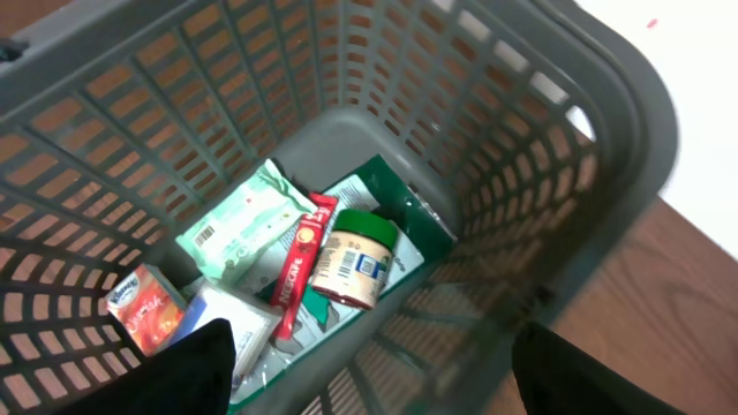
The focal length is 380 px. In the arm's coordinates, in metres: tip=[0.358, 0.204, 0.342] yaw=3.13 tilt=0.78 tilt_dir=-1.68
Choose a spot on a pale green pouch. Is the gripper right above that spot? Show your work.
Pale green pouch: pixel (228, 238)
Spot straight below the gripper: (340, 335)
Error right in the picture ≈ -0.121 m
Error up in the picture ≈ 0.095 m
Picture right, in the arm's axes = (cos(yaw), sin(yaw)) = (cos(3.13), sin(3.13)) = (-1.000, 0.012)
Picture up, in the arm's axes = (-sin(yaw), cos(yaw)) = (-0.012, -1.000)
Move = error right * picture right + error up * picture up = -0.121 * (-1.000, 0.012) + 0.095 * (-0.012, -1.000) = (0.120, -0.096) m
New position = tip + move = (0.358, 0.204) + (0.120, -0.096) = (0.478, 0.108) m
Distance to move = sqrt(0.120^2 + (-0.096)^2) = 0.154 m
Lined up (within 0.02 m)? 0.154 >= 0.02, so no
